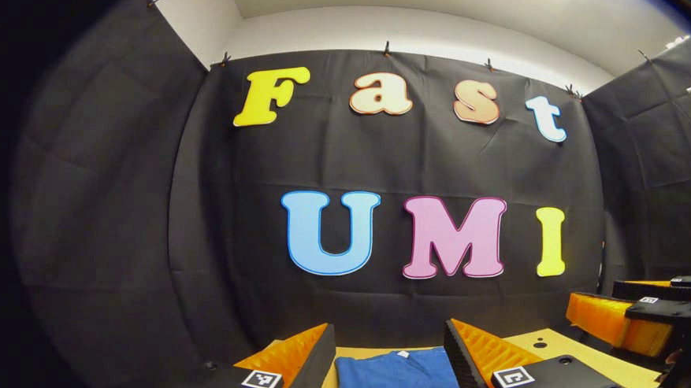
Taking the point at (513, 113) as the reference, how far behind it is the point at (266, 74) in depth?
That's about 17.3 cm.

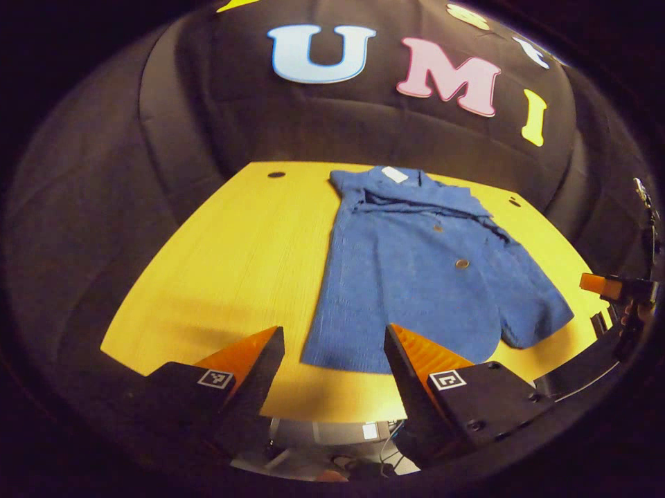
Taking the yellow wooden table at (237, 256) as the reference, how far behind it is the point at (397, 159) in depth?
That's about 32.7 cm.

